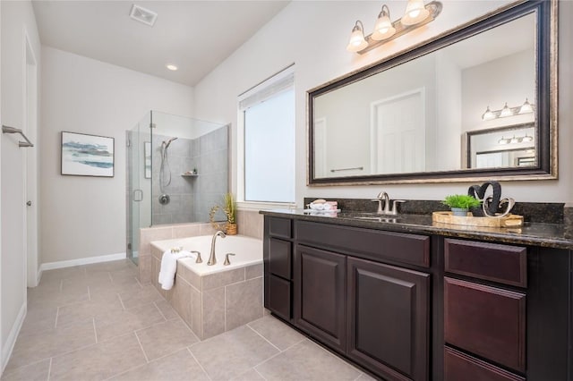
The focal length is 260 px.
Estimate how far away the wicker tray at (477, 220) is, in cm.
111.7
